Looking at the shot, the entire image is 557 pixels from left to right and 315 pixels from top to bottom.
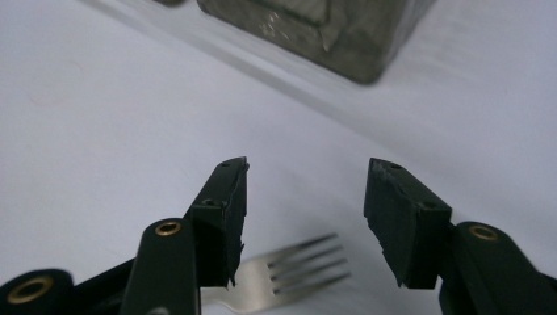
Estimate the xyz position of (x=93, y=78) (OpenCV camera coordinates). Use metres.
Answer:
(-0.129, -0.056, 0.199)

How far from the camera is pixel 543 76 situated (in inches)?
6.37

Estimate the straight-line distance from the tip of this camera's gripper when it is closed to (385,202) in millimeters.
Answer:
35

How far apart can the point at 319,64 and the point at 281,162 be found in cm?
7.0

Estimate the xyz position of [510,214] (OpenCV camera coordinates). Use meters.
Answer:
(0.109, 0.026, 0.132)

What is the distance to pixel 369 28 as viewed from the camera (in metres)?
0.139

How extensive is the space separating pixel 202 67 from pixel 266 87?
0.048 meters

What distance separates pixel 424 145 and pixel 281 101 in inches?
3.28

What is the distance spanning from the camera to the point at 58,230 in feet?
0.513

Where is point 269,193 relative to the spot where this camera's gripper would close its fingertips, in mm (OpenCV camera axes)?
(-13, 10, 38)

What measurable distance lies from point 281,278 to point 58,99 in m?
0.192

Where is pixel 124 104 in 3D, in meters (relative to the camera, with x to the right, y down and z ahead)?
(-0.101, -0.035, 0.186)

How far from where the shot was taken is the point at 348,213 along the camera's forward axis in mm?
141

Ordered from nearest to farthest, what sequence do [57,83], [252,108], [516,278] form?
1. [516,278]
2. [252,108]
3. [57,83]

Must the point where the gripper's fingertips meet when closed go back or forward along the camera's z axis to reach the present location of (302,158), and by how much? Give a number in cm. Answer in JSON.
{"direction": "forward", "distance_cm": 4.4}

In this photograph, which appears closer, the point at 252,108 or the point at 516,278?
the point at 516,278

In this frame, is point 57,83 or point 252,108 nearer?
point 252,108

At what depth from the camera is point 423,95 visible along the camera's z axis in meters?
0.165

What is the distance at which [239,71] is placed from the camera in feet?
0.609

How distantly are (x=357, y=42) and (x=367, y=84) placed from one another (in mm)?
29

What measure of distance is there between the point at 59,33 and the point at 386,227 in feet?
0.897

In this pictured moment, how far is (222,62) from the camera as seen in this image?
0.190 meters

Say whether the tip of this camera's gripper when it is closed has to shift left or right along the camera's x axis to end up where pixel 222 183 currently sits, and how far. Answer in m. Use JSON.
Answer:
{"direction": "left", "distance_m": 0.025}

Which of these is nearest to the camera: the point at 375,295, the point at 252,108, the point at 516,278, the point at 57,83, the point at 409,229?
the point at 516,278

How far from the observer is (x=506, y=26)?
0.596 ft

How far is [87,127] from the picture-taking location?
18.2cm
